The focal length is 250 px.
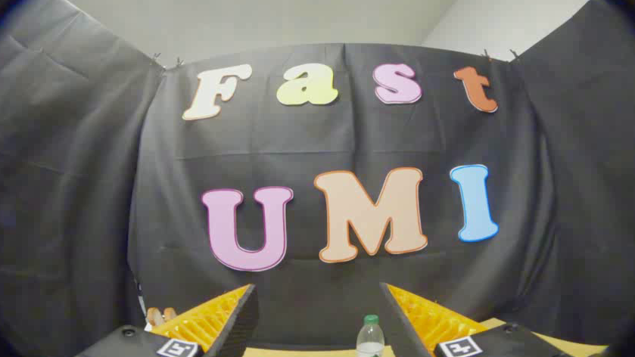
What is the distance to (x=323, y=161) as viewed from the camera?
784mm

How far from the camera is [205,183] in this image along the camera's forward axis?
2.579ft

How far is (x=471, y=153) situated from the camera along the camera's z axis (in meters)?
0.763

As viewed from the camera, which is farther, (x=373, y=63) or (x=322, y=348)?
(x=373, y=63)

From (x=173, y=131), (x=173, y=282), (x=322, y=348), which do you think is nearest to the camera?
(x=322, y=348)

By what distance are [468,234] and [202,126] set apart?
1.040 m

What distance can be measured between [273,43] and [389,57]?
5.620ft

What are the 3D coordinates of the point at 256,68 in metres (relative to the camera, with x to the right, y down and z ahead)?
(-0.255, -0.532, 0.927)

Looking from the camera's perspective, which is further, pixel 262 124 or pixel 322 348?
pixel 262 124

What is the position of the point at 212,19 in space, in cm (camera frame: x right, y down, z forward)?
(-99.1, -172.8, 169.3)

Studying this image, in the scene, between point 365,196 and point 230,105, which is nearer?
point 365,196

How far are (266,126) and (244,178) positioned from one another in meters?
0.219

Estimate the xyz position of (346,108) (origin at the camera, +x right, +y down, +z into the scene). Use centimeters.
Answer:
(10.0, -28.4, 83.9)

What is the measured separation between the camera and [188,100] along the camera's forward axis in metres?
0.902

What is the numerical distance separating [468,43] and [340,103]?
4.857 feet

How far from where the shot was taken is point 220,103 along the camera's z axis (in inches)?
34.80

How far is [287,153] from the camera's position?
0.800 metres

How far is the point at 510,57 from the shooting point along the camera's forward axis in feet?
3.129

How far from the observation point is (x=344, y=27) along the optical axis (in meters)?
1.975

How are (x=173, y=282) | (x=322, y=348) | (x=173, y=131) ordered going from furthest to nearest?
(x=173, y=131)
(x=173, y=282)
(x=322, y=348)

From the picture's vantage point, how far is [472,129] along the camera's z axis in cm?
79.0

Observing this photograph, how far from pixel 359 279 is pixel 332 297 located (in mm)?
102

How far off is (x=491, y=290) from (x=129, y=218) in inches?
54.11
